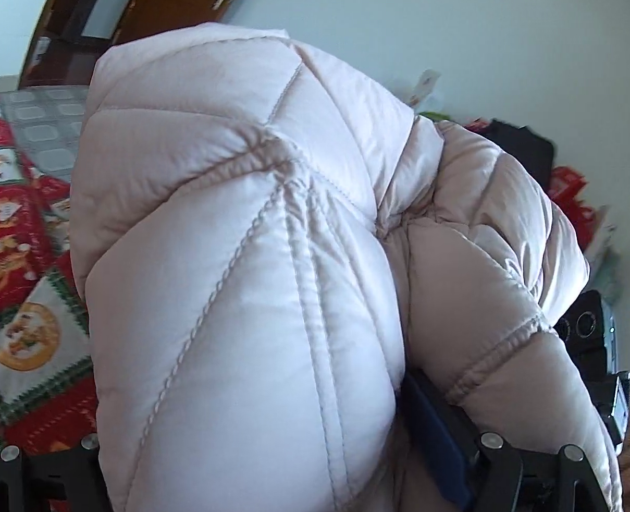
The image puts pixel 447,261 at a depth of 10.9 centimeters.
In this image, the depth of pixel 452,293 is roughly 10.2 centimeters.
The camera is separated from pixel 444,114 by 118.3 centimeters.
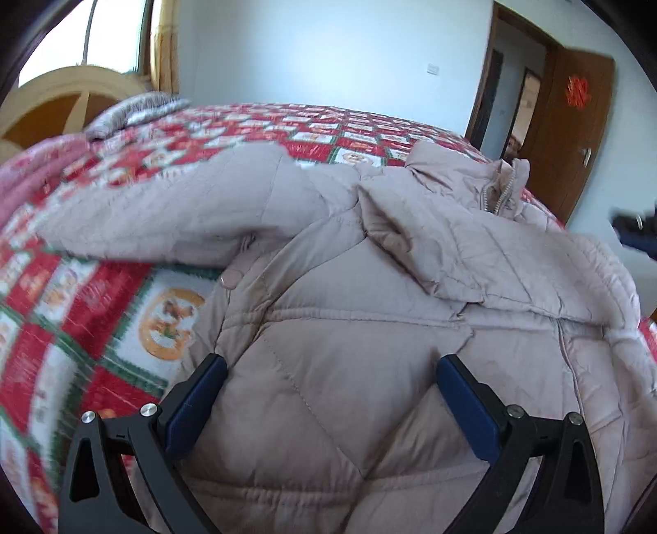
The image puts pixel 391,390 at a depth of 9.7 centimeters.
In this image, the depth of pixel 363,387 is roughly 9.7 centimeters.
The camera is separated from pixel 233,132 by 49.2 centimeters.
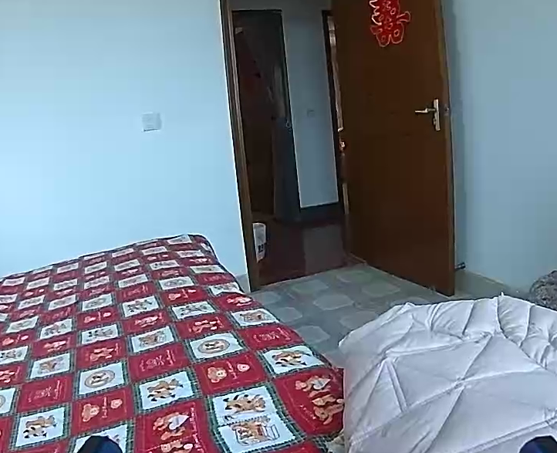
The image puts pixel 432,28 at a depth of 213.4 centimeters.
In this image, the depth of pixel 302,370 is roughly 64.9 centimeters.
The camera is separated from pixel 543,62 by 172.2 centimeters.
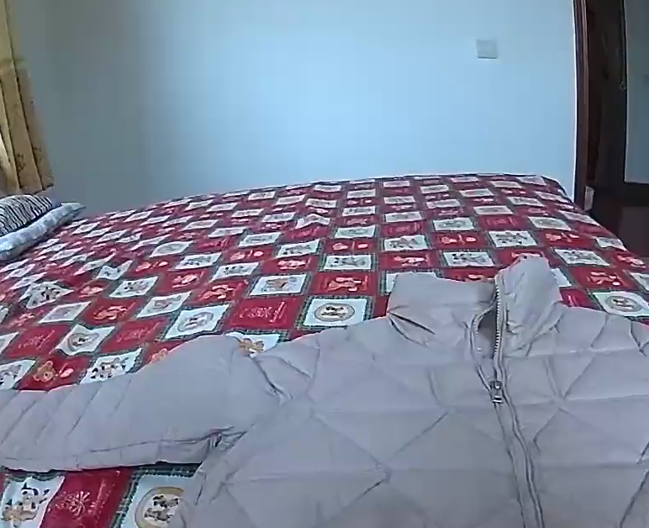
The image puts pixel 380,166 at a depth of 234.9 centimeters.
In this image, the depth of pixel 536,343 is roughly 49.8 centimeters.
The camera is separated from pixel 305,390 by 45.4 centimeters.
